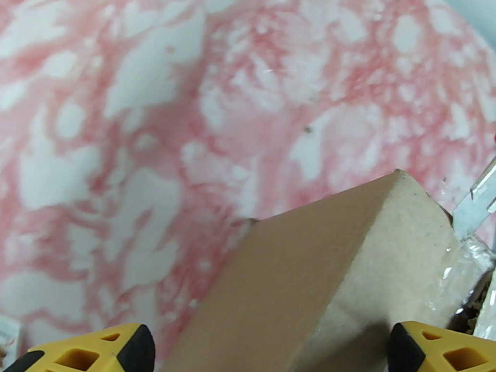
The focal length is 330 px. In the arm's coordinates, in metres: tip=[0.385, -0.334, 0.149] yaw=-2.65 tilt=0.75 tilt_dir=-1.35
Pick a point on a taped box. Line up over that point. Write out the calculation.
Taped box: at (303, 365)
Spot straight below the gripper: (206, 293)
Gap right in the picture ~ 0.011 m
Gap up in the picture ~ -0.008 m
Picture right, in the arm's axes = (cos(yaw), sin(yaw)) = (cos(-2.65), sin(-2.65)) = (-0.882, -0.472)
Picture up, in the arm's axes = (-sin(yaw), cos(yaw)) = (0.472, -0.882)
Move = gap right * picture right + gap up * picture up = 0.011 * (-0.882, -0.472) + (-0.008) * (0.472, -0.882) = (-0.013, 0.002) m
New position = tip + move = (0.385, -0.334) + (-0.013, 0.002) = (0.372, -0.332) m
Length of the move = sqrt((-0.013)**2 + 0.002**2) = 0.013 m
Lined up to begin with (within 0.02 m)? 0.013 < 0.02, so yes
